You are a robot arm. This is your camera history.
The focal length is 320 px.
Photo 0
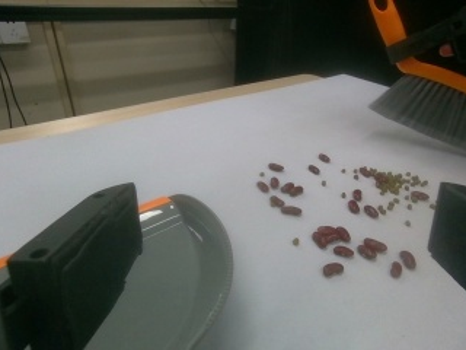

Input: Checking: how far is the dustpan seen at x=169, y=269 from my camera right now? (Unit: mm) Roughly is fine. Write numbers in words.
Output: Two hundred seventeen millimetres
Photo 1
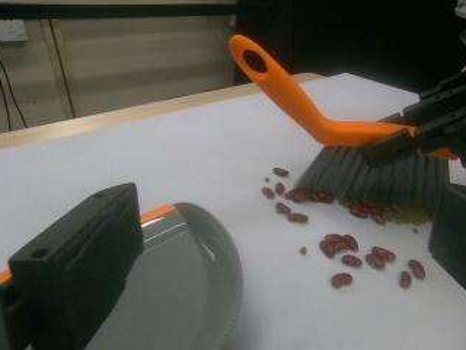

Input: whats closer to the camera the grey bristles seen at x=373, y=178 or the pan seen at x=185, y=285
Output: The pan
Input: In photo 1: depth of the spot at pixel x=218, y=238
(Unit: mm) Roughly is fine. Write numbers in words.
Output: Two hundred nineteen millimetres
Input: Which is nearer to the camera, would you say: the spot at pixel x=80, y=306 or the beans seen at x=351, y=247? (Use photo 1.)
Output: The spot at pixel x=80, y=306
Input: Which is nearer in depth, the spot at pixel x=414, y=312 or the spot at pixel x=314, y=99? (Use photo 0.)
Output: The spot at pixel x=414, y=312
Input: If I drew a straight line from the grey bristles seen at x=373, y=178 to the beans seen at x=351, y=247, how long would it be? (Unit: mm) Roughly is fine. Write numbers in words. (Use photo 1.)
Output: One hundred millimetres
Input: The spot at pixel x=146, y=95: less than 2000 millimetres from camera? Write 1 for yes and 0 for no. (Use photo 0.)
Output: 1
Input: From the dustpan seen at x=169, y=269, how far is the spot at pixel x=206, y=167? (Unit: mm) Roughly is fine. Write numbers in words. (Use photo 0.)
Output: One hundred forty-one millimetres
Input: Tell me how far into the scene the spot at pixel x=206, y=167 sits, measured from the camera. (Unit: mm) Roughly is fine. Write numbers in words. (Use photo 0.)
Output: Three hundred thirty-seven millimetres
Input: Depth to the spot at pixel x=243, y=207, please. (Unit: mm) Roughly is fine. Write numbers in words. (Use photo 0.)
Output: Two hundred seventy-nine millimetres
